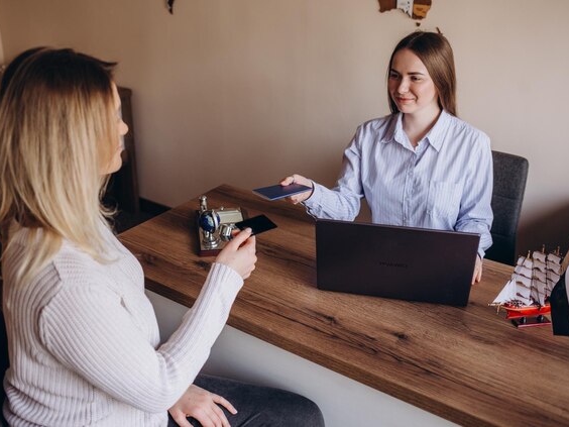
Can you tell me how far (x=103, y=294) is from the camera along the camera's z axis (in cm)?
98

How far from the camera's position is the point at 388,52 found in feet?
7.55

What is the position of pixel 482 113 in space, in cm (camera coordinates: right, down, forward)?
(76, -38, 220)

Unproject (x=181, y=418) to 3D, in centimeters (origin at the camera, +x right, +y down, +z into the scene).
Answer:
(-23, 46, 127)

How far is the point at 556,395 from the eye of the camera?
107 centimetres

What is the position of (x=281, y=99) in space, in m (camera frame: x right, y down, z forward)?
(-0.01, -0.54, 2.69)

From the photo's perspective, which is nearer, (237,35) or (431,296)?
(431,296)

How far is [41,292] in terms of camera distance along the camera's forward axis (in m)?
0.94

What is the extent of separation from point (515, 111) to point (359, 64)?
0.65 metres

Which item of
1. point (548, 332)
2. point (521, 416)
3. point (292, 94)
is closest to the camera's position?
point (521, 416)

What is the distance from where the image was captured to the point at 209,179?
316 centimetres

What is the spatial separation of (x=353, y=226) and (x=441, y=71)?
2.40 feet

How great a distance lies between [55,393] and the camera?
102 cm

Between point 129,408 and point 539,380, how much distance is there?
79cm

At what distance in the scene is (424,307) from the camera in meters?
1.33

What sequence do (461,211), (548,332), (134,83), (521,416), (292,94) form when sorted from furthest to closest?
(134,83) → (292,94) → (461,211) → (548,332) → (521,416)

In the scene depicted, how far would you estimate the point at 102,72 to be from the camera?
1014 mm

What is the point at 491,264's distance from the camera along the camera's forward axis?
60.3 inches

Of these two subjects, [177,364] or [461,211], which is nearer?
[177,364]

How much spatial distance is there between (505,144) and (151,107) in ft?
6.27

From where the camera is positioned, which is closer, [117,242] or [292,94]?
[117,242]

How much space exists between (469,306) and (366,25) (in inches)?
54.6

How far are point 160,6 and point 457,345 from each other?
92.9 inches
